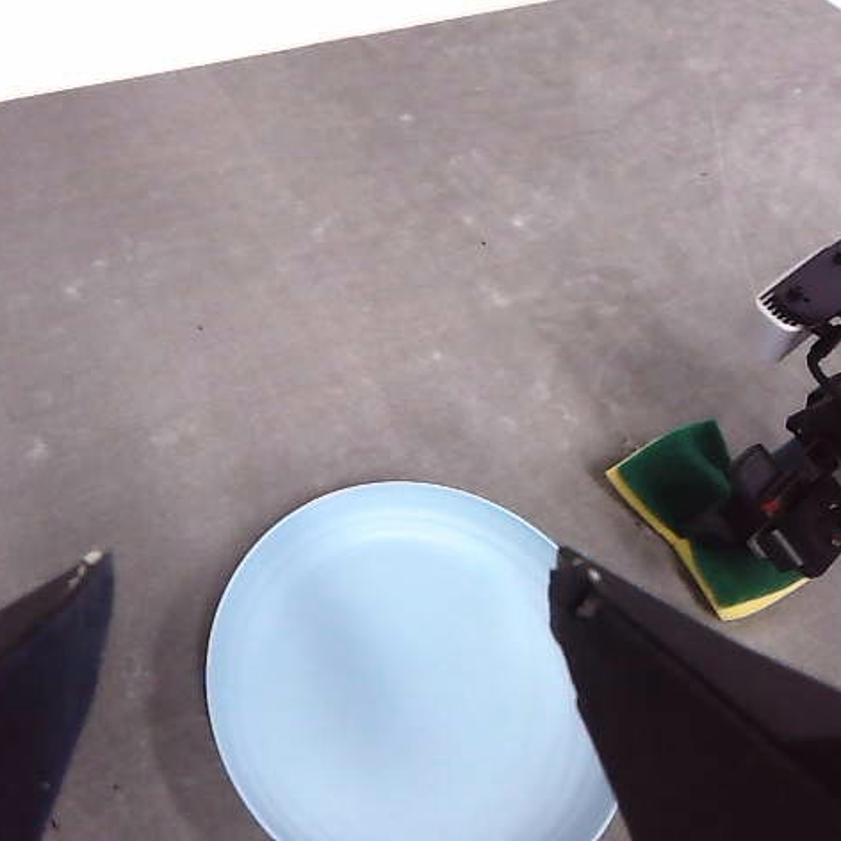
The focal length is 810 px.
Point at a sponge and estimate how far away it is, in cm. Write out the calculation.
Pixel: (672, 480)
Edges: (656, 440), (756, 612)
Size in the image = sqrt((756 - 656)**2 + (612 - 440)**2) = 199 px
Physical size ~ 10.3 cm
Distance from the camera = focal length * physical size / size in the image = 810 * 10.3 / 199 = 41.9 cm
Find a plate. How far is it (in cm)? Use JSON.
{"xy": [392, 699], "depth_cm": 39.1}
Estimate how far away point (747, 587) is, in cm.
42.1
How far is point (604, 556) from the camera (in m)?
0.456
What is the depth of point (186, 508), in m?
0.450
